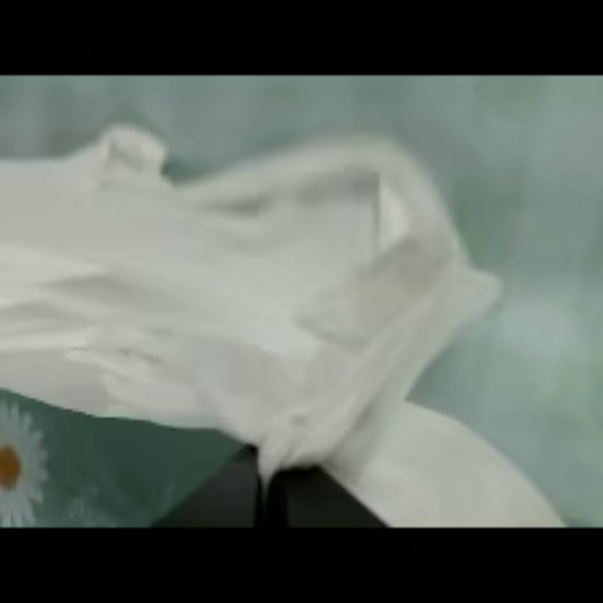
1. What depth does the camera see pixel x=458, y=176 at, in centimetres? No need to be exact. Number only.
37
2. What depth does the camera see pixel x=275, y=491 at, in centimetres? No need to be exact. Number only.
17
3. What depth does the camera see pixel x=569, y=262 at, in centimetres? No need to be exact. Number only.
35
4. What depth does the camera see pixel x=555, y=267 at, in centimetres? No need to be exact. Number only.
35
